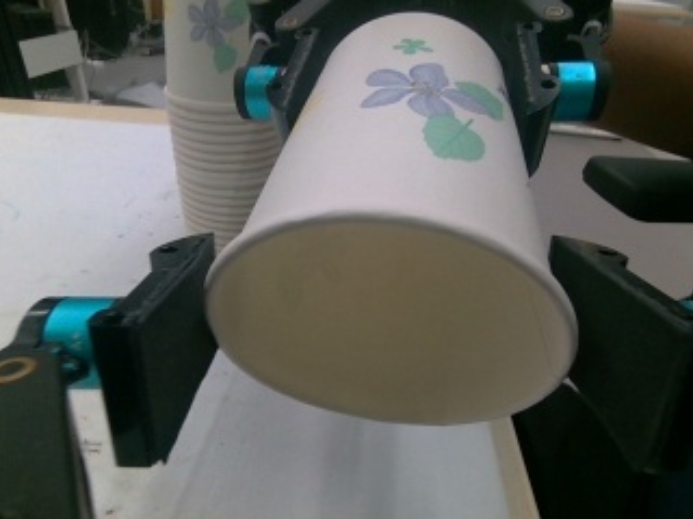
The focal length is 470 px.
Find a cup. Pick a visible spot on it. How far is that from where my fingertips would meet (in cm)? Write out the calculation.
Where the fingertips would meet: pixel (378, 290), depth ≈ 11.4 cm
Cup: pixel (390, 308), depth ≈ 8.0 cm
Ahead = object depth - fingertip depth = 8.0 - 11.4 = -3.4 cm
Right of the fingertips ≈ -0.1 cm
Down from the fingertips ≈ 0.1 cm
Distance = sqrt(ahead^2 + right^2 + down^2) = sqrt((-3.4)^2 + (-0.1)^2 + 0.1^2) = 3.4 cm
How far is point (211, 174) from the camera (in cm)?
26.3
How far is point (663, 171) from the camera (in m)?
0.319
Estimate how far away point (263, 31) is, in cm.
15.7
